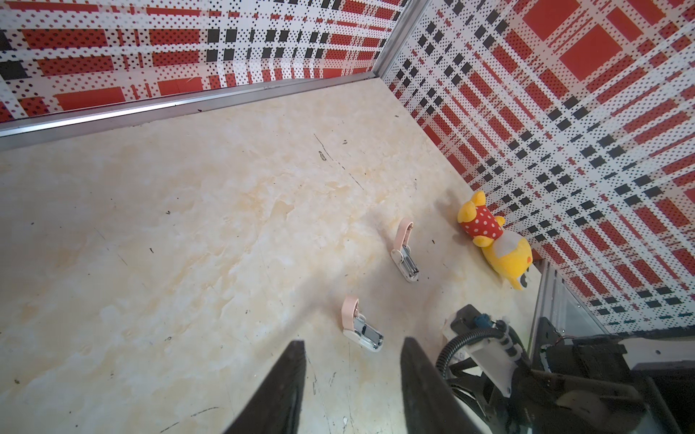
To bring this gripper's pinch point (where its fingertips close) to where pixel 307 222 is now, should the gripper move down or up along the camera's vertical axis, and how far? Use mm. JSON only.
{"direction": "up", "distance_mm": 38}

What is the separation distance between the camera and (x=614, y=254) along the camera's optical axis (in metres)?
0.622

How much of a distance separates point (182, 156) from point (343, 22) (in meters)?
0.444

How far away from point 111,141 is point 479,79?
2.492ft

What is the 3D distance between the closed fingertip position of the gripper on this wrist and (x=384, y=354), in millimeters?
306

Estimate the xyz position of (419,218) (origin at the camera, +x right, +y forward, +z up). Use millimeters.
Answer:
(144, 535, -9)

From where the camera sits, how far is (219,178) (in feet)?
1.179

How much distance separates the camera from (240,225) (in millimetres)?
345

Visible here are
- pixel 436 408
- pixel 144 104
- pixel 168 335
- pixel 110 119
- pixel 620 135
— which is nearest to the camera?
pixel 436 408

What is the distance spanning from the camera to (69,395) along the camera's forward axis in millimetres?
211

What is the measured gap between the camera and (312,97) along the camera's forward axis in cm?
54.5

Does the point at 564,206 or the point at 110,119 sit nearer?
the point at 110,119

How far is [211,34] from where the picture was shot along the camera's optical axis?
388mm

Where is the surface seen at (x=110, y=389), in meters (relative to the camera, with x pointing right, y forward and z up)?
(-0.221, 0.223, -0.150)

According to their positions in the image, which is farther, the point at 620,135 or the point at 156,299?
the point at 620,135

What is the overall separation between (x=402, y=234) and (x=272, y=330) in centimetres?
23.7

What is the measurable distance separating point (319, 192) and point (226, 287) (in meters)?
0.204

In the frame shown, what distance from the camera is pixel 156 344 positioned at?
0.251m

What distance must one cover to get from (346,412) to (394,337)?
0.385 ft

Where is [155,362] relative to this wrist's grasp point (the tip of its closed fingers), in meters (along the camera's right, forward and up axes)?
(-0.197, 0.151, -0.088)

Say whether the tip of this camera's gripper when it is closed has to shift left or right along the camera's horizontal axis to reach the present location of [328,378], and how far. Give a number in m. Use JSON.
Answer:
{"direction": "left", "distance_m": 0.031}

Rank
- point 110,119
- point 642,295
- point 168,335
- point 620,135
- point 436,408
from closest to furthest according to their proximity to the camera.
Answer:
point 436,408 → point 168,335 → point 110,119 → point 620,135 → point 642,295

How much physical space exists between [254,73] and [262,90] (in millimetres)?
36

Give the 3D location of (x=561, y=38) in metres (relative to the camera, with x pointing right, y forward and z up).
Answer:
(0.445, 0.521, 0.351)

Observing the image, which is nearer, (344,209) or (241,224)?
(241,224)

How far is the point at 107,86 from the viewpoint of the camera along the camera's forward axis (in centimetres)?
34.4

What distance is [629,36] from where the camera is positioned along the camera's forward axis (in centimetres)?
46.5
